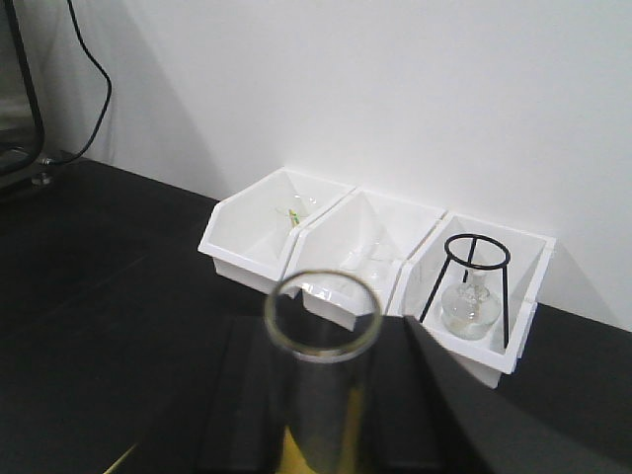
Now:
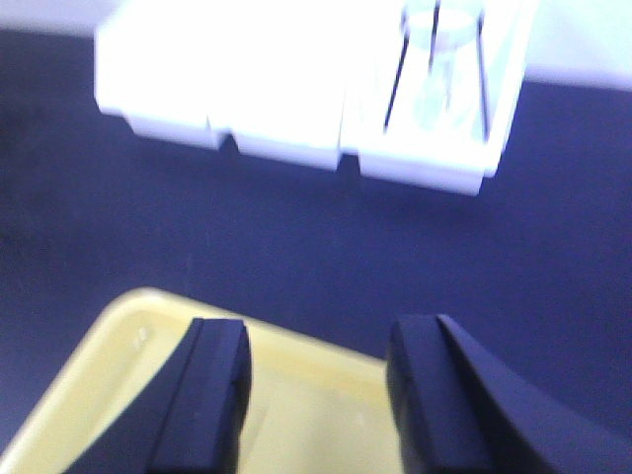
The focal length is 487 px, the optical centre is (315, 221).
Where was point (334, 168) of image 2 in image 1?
hidden
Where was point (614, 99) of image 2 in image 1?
[615, 346]
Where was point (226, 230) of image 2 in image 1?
hidden
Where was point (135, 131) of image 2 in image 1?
[218, 270]
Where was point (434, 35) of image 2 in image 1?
[471, 259]
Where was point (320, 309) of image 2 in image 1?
hidden
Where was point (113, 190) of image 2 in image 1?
[189, 314]
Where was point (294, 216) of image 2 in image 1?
hidden
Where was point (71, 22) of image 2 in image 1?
[188, 178]
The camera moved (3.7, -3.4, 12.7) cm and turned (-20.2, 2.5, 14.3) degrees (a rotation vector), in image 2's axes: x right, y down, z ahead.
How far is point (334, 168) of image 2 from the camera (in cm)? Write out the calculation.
Match in image 1: hidden, so can't triangulate
Estimated depth ~ 57.2 cm
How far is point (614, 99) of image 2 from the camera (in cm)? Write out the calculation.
Match in image 1: (615, 346)
Lens distortion: small
With the camera's turn undone = (615, 346) rotated by (20.2, -2.5, -14.3) degrees = (586, 99)
Disparity in x = 586 - 614 = -28 px
Pixels from centre = 586 - 315 = 271 px
Depth = (focal length * move right - pixels from centre * move ahead) / disparity = (487 * 3.7 - 271 * 12.7) / (-28) = (1801.9 - 3441.7) / (-28) = -1639.8 / (-28) = 58.6 cm
